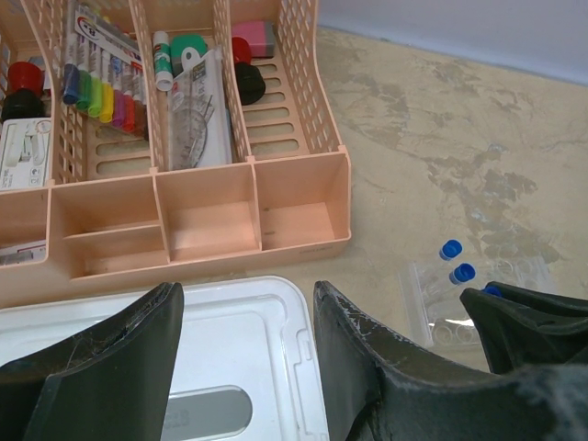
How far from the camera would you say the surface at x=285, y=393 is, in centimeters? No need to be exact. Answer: 32 centimeters
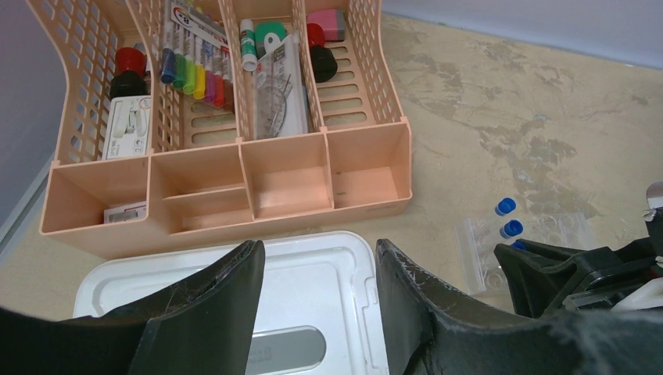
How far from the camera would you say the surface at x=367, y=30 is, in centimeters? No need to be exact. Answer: 40 centimeters
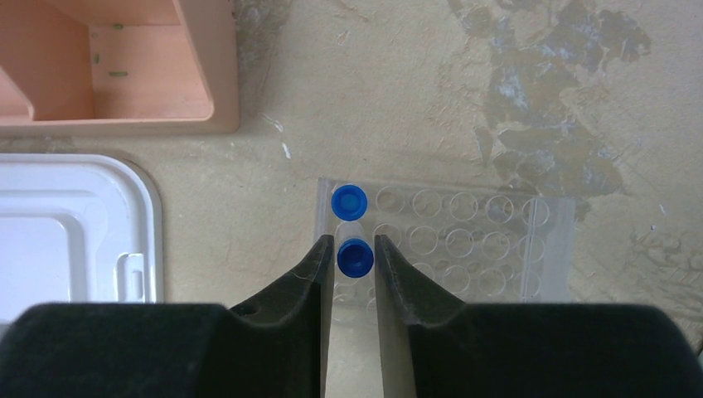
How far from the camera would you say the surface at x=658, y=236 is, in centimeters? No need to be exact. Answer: 22 centimeters
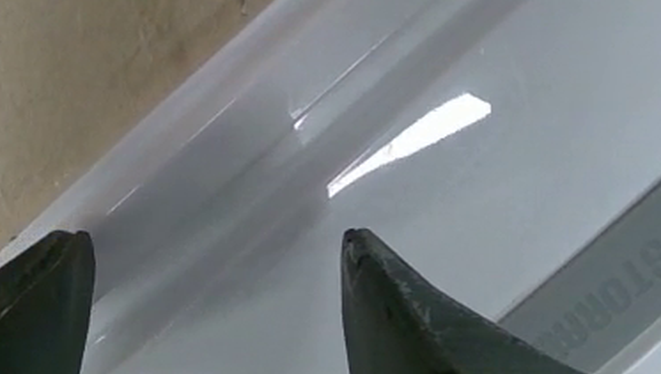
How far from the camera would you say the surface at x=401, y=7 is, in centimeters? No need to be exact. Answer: 16 centimeters
